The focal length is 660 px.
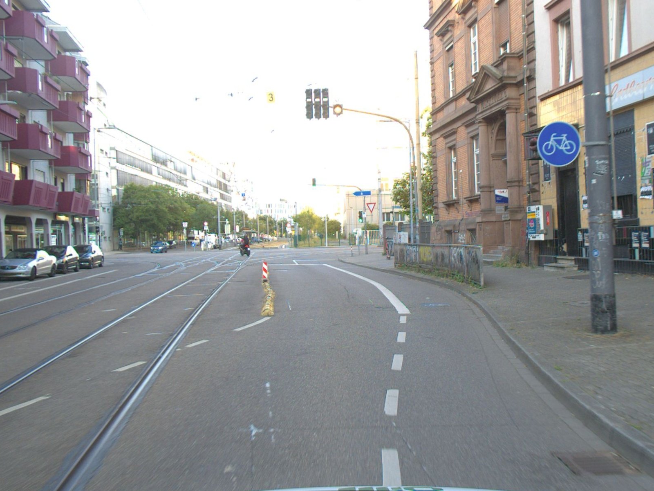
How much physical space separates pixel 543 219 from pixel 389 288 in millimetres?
5143

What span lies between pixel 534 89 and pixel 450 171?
31.1ft

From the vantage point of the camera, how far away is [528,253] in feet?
69.4

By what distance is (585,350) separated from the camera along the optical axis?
8017mm

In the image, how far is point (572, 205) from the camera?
19434mm

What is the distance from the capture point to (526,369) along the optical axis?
7.97m

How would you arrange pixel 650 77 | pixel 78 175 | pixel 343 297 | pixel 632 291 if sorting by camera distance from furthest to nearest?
1. pixel 78 175
2. pixel 343 297
3. pixel 650 77
4. pixel 632 291

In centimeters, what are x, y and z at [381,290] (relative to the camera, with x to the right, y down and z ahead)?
(156, 122, 1888)

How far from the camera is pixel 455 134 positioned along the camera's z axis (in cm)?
2870

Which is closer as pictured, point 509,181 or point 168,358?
point 168,358

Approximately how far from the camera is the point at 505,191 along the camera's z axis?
80.7 feet

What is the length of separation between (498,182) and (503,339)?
1553 cm

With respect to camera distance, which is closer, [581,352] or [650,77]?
[581,352]

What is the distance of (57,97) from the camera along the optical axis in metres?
38.8

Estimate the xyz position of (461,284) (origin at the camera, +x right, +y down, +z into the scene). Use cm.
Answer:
(386, 107, 1884)

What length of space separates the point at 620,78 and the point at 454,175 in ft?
46.0

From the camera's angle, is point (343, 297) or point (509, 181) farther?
point (509, 181)

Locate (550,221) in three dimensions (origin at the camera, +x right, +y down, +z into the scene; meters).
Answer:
(6.80, -0.68, 19.79)

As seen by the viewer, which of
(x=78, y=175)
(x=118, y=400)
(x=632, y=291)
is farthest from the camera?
(x=78, y=175)

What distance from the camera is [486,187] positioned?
2467cm

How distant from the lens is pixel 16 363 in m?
8.93

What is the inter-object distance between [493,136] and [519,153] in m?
2.55

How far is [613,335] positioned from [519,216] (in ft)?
44.3
